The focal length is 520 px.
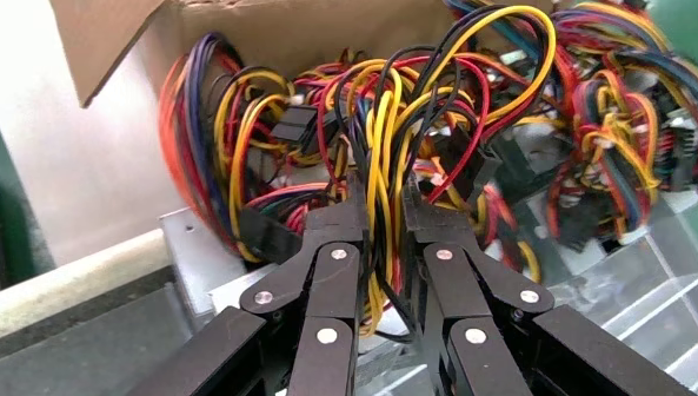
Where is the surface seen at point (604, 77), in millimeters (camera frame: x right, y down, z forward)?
(165, -78, 329)

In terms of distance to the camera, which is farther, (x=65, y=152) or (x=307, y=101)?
(x=65, y=152)

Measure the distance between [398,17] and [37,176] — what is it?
38.6 centimetres

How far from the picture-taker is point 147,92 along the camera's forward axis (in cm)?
55.3

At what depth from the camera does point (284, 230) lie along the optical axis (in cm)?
28.2

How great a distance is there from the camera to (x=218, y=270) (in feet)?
1.004

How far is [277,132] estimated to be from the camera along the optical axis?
0.973ft

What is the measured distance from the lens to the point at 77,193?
0.511m

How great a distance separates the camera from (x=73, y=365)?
0.386 m

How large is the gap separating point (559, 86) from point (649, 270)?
33.6 centimetres

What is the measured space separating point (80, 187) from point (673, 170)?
1.780 feet

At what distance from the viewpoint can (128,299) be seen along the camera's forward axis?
401mm

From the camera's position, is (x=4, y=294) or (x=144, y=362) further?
(x=144, y=362)

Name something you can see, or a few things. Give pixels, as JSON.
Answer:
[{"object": "power supply", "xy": [379, 132]}]

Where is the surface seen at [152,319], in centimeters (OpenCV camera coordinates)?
(-15.7, 9.7, 41.1)

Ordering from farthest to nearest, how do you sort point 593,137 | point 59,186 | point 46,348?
1. point 59,186
2. point 46,348
3. point 593,137

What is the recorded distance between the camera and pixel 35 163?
508 mm

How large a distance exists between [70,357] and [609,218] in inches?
16.18
